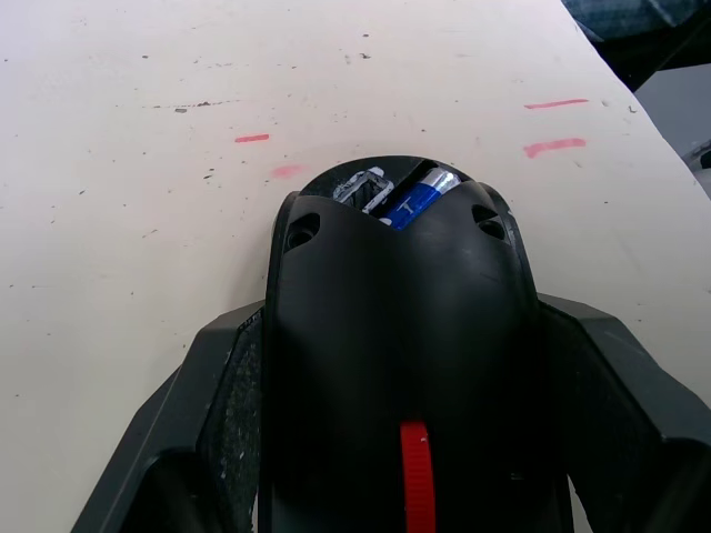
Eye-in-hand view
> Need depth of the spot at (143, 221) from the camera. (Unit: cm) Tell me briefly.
Its depth is about 13.0 centimeters.
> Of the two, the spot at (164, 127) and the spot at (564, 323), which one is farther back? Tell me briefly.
the spot at (164, 127)
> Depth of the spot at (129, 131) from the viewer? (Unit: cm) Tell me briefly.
I'd estimate 15.2 centimeters.
